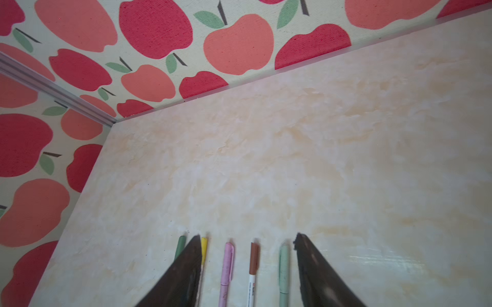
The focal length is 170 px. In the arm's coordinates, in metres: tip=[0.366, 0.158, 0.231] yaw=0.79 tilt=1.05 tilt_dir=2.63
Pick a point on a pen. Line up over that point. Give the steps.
Pen: pixel (228, 263)
Where the gripper would land: (306, 247)
Offset right in the image ≈ -0.132 m
Offset up in the image ≈ -0.021 m
Image right, in the arm's axes = (cos(yaw), sin(yaw)) = (cos(0.79), sin(0.79)) = (0.704, 0.710)
Image up, in the arm's axes = (-sin(yaw), cos(yaw)) = (-0.710, 0.704)
Move = offset right × image right + offset up × image up = -0.132 × (0.704, 0.710) + (-0.021) × (-0.710, 0.704) = (-0.078, -0.109) m
New position = tip + move = (0.366, 0.158) + (-0.078, -0.109) = (0.288, 0.049) m
Distance to move = √((-0.078)² + (-0.109)²) = 0.134 m
Already lined up (within 0.02 m)? 0.134 ≥ 0.02, so no
